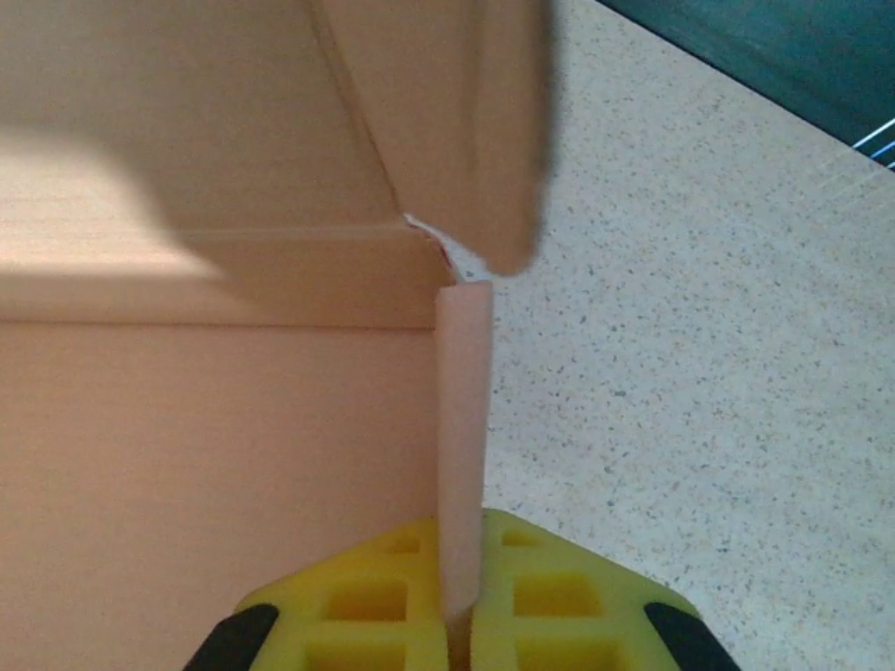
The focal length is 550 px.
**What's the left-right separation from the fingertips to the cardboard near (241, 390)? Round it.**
6 cm left, approximately.

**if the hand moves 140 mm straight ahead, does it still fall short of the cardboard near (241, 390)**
No.

